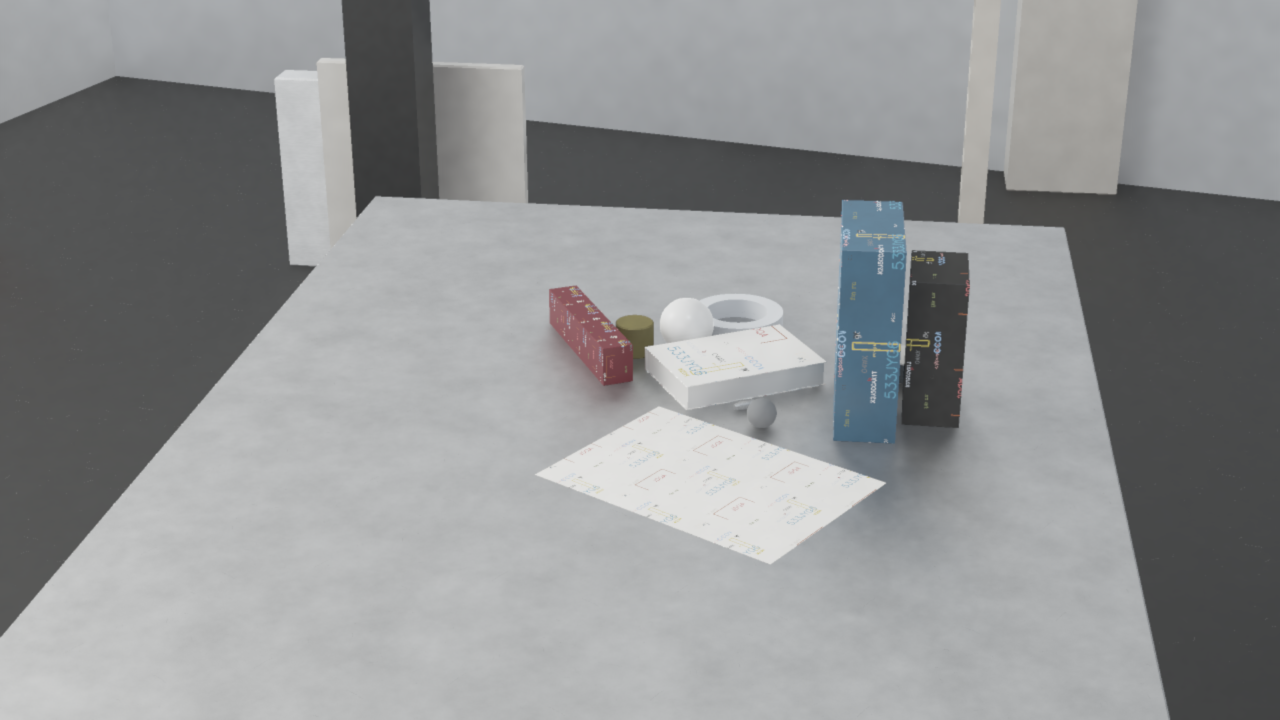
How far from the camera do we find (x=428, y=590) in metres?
1.676

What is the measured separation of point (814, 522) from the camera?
179.3 centimetres

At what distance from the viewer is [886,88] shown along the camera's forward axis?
513.2cm

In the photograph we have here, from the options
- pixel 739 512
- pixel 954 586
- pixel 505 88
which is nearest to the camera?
pixel 954 586

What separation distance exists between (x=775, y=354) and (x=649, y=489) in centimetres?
31.5

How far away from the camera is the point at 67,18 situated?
5776 millimetres

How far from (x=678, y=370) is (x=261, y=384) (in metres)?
0.483

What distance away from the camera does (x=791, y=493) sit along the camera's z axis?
6.065ft

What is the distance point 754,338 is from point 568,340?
228 millimetres

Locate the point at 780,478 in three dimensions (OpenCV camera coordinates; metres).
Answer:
(0.146, 0.123, 1.879)

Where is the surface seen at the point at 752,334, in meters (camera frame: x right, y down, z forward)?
(0.134, -0.030, 2.153)

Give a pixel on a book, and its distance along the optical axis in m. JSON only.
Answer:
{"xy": [734, 366], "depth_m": 2.068}

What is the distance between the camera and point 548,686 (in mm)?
1534

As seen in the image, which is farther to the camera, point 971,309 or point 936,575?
point 971,309

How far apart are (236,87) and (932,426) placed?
4349 mm

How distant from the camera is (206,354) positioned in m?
3.938

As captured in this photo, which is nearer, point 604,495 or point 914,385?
point 604,495

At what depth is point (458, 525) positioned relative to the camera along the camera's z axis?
5.869 feet

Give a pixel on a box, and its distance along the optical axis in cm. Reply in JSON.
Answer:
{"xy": [591, 335], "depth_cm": 210.5}
